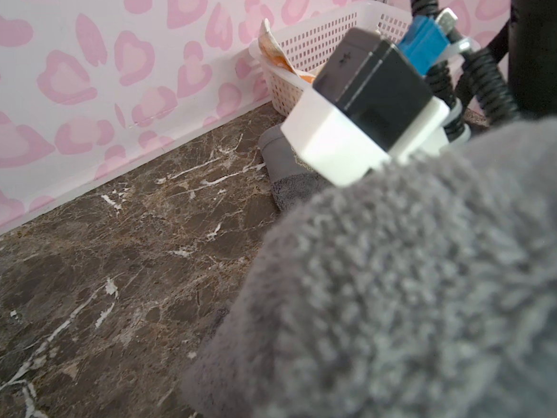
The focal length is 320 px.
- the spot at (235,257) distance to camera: 40.3 centimetres
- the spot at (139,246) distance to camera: 41.0 centimetres
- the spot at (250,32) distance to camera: 56.5 centimetres
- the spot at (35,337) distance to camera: 33.8 centimetres
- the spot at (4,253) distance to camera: 40.1 centimetres
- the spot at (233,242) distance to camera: 41.7 centimetres
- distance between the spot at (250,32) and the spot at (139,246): 38.3 centimetres
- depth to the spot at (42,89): 40.5 centimetres
